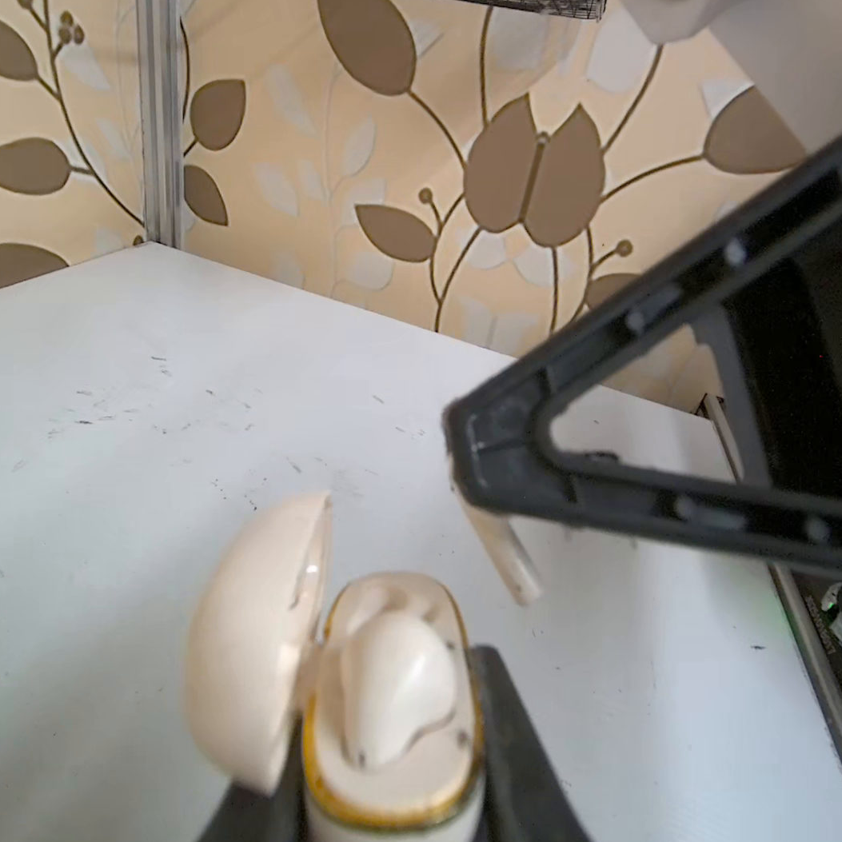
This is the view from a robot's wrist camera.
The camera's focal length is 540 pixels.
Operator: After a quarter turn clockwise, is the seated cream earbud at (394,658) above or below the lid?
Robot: Below.
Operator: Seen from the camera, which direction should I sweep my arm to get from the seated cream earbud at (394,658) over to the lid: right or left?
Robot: Left.
